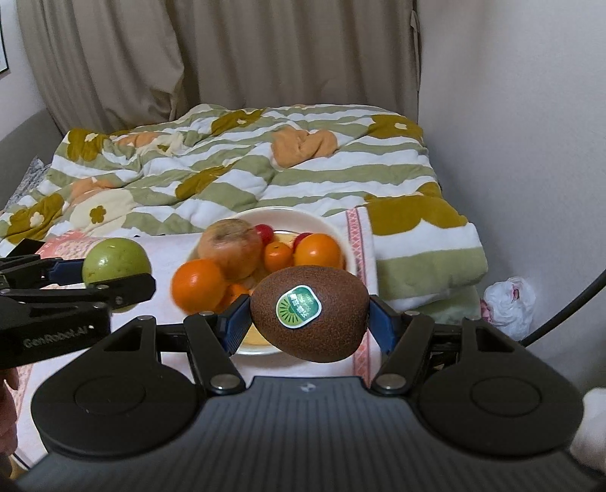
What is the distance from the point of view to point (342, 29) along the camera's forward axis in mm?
1027

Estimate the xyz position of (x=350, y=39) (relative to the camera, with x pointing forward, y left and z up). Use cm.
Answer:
(107.1, -20.0, 90.6)

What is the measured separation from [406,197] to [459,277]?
0.193m

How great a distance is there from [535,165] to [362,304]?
0.620 m

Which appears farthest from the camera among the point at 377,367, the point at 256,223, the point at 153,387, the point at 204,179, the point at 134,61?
the point at 134,61

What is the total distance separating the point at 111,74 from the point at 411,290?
160.8 cm

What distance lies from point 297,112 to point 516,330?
110.0 centimetres

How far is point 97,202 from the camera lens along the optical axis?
75.6cm

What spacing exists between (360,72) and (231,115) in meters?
0.655

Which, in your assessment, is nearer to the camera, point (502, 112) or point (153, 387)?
point (153, 387)

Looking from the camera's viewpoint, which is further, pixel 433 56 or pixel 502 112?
pixel 433 56

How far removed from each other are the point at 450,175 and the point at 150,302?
39.62 inches

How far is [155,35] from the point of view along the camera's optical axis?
3.003 ft

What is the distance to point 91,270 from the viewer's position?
0.148 m

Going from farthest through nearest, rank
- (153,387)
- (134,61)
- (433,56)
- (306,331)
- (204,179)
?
(134,61), (433,56), (204,179), (306,331), (153,387)

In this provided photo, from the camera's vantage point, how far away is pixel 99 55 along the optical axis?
0.927 metres

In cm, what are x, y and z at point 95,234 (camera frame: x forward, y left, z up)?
(70.5, 66.1, 0.5)

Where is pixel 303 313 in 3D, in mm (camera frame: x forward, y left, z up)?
(116, 1, -33)

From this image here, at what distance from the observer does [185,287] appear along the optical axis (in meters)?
0.248

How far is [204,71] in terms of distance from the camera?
1160 mm

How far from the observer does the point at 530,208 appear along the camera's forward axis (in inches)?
19.85

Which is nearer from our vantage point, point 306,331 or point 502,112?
point 306,331

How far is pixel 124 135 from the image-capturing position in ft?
3.504
